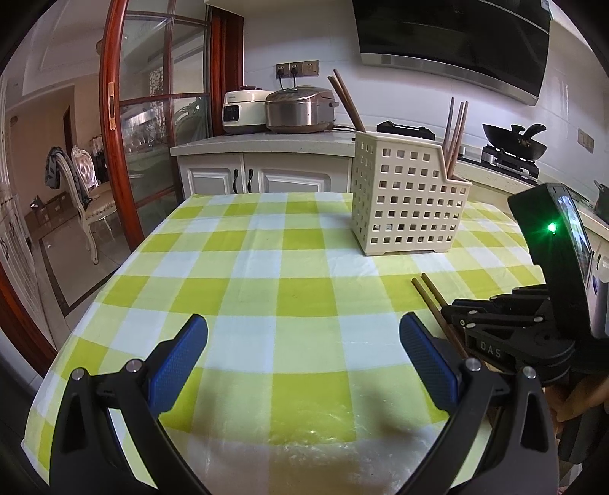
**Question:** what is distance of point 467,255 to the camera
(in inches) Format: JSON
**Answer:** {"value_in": 11.5}

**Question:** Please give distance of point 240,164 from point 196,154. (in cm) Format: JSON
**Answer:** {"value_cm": 23.4}

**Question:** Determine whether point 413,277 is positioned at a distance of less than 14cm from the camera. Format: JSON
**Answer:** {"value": false}

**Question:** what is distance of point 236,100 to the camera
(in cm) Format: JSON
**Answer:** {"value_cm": 90.1}

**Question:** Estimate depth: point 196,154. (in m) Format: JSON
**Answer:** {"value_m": 0.830}

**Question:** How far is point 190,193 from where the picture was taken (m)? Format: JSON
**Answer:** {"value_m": 0.963}

